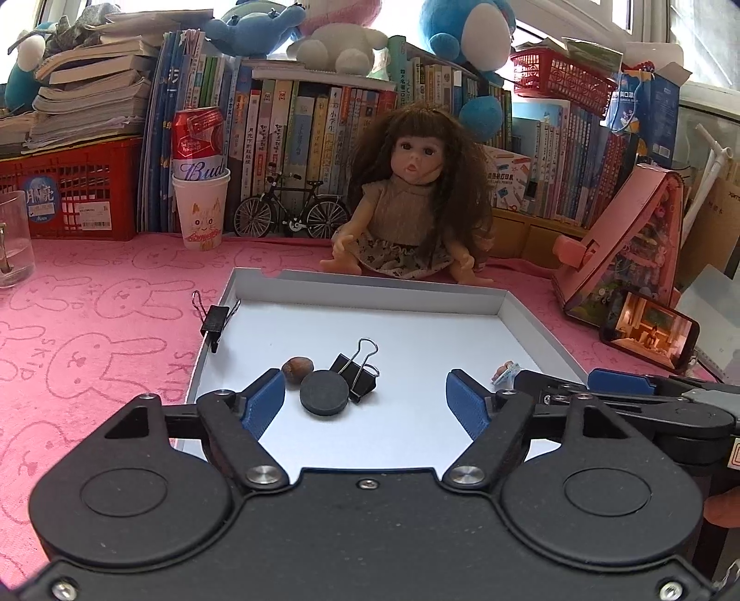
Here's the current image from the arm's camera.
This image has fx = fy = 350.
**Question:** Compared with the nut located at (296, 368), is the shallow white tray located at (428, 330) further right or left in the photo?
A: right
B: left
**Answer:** A

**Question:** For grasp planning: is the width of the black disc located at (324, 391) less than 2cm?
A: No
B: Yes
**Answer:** A

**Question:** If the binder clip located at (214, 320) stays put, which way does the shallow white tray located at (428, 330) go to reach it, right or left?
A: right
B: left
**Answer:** B

